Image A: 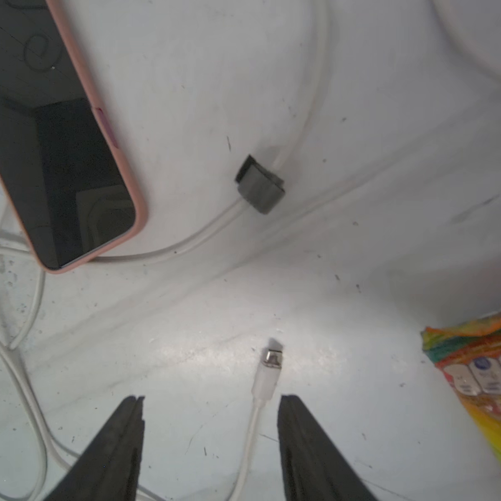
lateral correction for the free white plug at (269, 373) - Right
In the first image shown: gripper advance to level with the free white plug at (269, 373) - 4.1 centimeters
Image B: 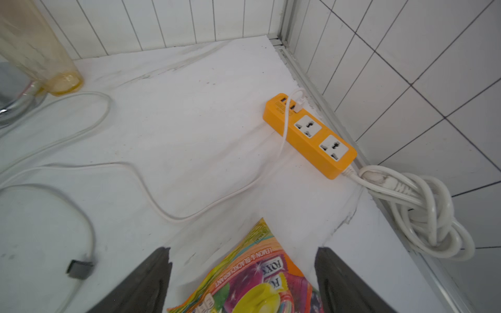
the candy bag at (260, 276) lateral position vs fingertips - 1.6 centimeters to the right
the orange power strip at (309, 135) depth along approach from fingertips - 19.5 centimeters
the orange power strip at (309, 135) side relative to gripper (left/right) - Right
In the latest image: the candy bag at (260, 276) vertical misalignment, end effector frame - 9.4 centimeters down
